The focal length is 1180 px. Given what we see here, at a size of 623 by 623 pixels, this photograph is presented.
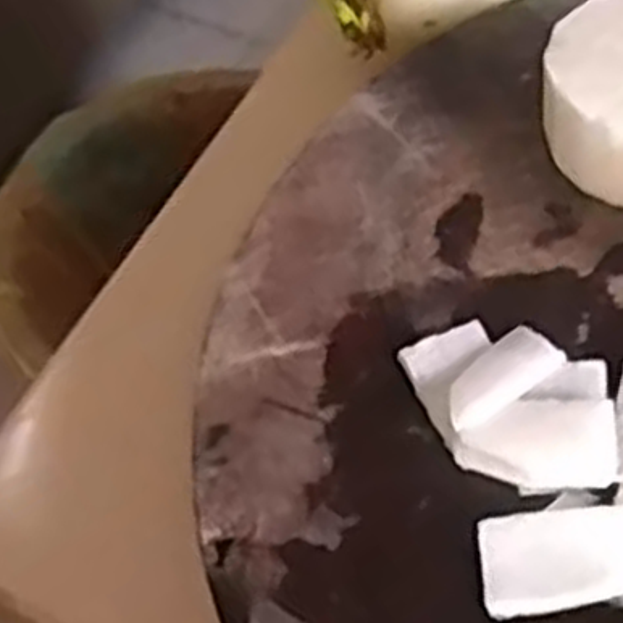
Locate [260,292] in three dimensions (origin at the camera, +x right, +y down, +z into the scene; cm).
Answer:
(-1.4, -0.5, 32.4)

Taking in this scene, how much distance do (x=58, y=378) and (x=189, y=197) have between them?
77 millimetres

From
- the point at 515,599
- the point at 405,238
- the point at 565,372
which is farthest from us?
the point at 405,238

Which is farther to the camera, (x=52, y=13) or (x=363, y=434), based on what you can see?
(x=52, y=13)

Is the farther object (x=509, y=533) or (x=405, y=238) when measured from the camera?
(x=405, y=238)

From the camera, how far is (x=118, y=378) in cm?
36.1

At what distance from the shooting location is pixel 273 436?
0.30 metres

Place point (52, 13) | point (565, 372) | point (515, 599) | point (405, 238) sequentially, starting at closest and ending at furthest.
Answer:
point (515, 599)
point (565, 372)
point (405, 238)
point (52, 13)

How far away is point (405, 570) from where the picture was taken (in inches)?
10.69

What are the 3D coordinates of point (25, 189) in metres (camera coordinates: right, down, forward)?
(-0.171, -0.073, 0.734)

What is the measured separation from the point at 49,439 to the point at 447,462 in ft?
0.42

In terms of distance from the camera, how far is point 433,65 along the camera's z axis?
1.198ft

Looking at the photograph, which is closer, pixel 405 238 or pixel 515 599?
pixel 515 599

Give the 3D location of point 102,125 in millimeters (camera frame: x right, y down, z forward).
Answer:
(-130, -116, 761)

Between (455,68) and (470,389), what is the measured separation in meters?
0.12

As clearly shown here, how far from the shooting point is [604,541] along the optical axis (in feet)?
0.86

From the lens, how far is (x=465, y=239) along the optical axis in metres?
0.32

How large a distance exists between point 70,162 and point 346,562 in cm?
51.7

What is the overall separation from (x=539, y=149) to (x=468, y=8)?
0.07m

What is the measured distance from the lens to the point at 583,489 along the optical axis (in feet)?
0.90

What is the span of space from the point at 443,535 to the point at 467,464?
1.9cm

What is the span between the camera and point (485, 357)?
296mm

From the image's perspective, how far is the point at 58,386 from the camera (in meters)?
0.36
